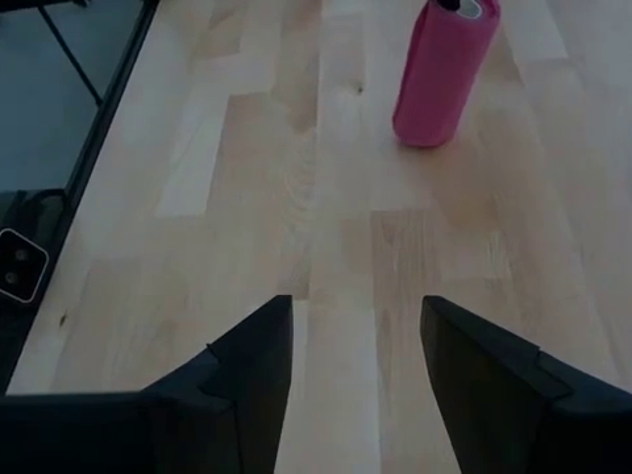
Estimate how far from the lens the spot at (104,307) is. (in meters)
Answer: Seen from the camera, the spot at (104,307) lies at a depth of 0.306 m.
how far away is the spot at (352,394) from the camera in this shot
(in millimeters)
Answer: The camera is separated from the spot at (352,394) by 246 mm.
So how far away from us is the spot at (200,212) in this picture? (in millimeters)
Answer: The distance from the camera to the spot at (200,212) is 338 mm.
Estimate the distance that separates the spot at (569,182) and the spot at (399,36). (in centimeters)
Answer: Taking depth into account, the spot at (569,182) and the spot at (399,36) are 21.6 cm apart.
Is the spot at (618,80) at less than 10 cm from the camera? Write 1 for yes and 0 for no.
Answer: 0
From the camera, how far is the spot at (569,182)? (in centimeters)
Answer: Measured from the camera, the spot at (569,182) is 29.7 cm away.
